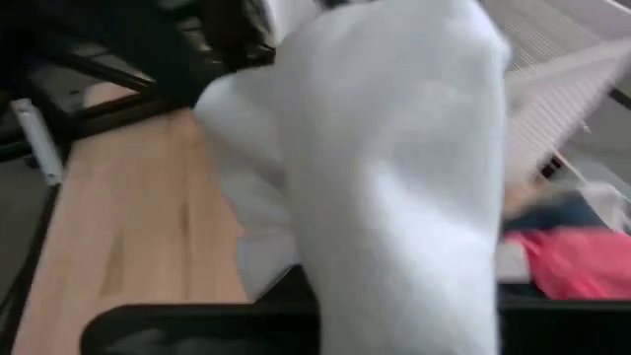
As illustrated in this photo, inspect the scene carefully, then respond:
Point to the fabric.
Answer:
(394, 168)

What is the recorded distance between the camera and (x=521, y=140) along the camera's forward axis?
319mm

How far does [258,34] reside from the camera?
1.882 ft

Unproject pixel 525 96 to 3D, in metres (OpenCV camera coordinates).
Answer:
(0.169, -0.067, 0.260)

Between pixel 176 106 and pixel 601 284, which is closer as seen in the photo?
pixel 601 284

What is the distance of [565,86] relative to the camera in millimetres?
263

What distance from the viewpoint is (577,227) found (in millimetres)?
301

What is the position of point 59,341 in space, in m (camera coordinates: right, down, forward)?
(-0.319, 0.200, 0.385)

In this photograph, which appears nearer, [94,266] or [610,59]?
[610,59]

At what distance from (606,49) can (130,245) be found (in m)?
0.578

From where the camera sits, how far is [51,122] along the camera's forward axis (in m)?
0.578

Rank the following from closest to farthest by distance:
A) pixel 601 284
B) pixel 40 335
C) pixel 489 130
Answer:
1. pixel 489 130
2. pixel 601 284
3. pixel 40 335

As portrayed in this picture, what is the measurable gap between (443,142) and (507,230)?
12.56 inches

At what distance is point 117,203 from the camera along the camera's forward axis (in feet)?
1.682

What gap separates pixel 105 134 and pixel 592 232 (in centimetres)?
77.1

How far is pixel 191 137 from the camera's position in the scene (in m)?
0.586

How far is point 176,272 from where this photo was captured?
0.421m

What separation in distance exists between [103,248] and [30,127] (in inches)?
10.87
